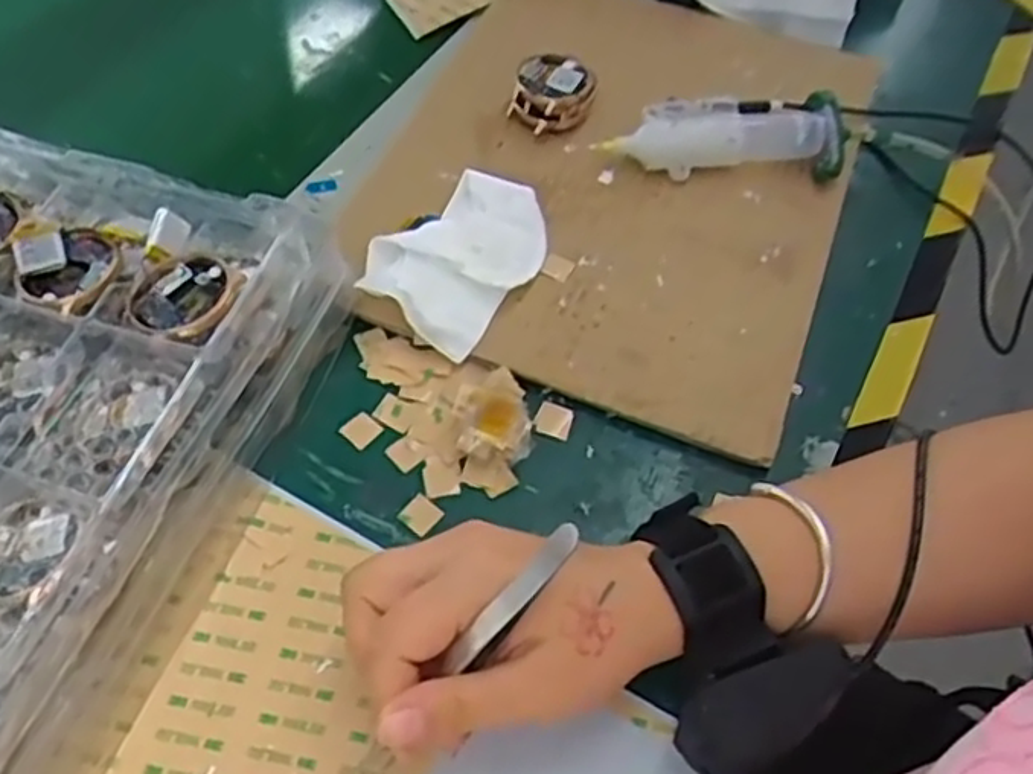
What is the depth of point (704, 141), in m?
0.516
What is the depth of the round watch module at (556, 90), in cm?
54.9
